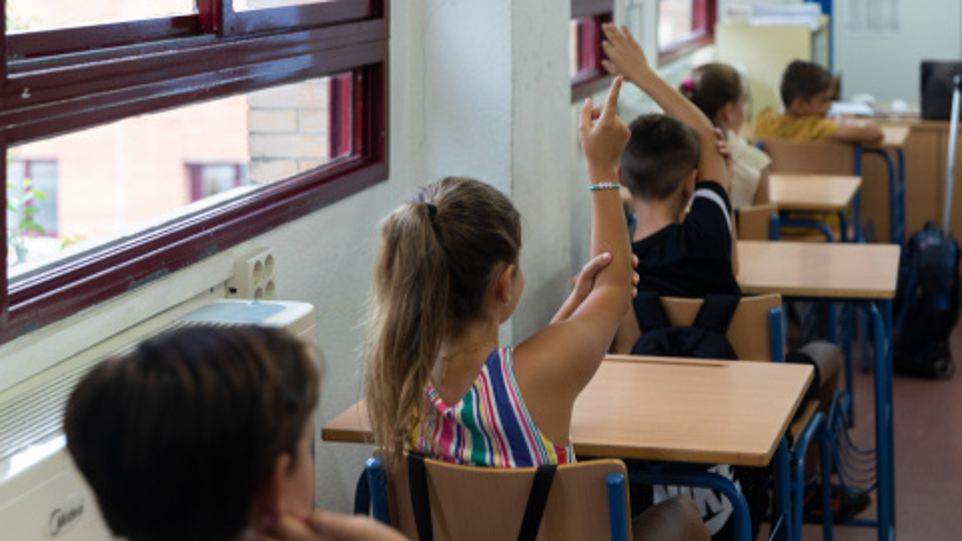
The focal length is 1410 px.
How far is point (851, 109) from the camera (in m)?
6.779
